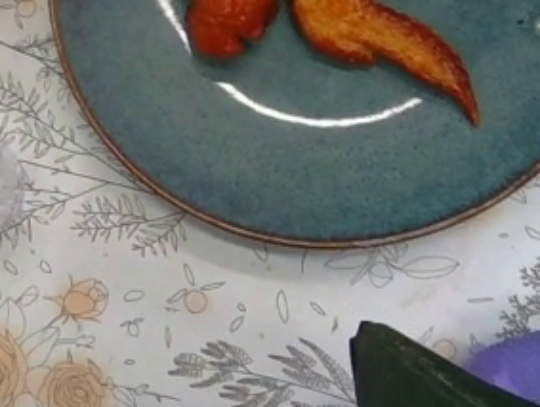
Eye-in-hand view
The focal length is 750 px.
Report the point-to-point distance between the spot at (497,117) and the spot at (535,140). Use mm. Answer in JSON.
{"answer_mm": 16}
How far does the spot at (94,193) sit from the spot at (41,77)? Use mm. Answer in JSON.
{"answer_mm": 55}
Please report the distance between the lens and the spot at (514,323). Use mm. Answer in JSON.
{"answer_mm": 299}
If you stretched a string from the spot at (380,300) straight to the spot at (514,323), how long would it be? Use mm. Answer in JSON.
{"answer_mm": 50}
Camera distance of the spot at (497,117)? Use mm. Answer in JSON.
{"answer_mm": 286}
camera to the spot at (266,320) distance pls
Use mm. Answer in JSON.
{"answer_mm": 301}
